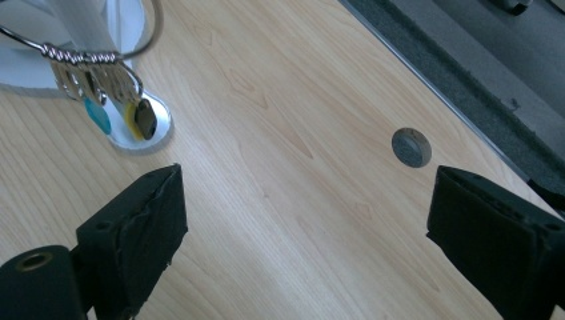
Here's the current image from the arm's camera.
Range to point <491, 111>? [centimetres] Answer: 120.8
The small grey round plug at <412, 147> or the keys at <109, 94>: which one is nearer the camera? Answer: keys
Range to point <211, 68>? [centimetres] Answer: 31.1
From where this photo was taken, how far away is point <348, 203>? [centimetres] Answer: 28.8
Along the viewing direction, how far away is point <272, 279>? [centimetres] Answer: 25.0
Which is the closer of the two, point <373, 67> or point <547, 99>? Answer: point <373, 67>
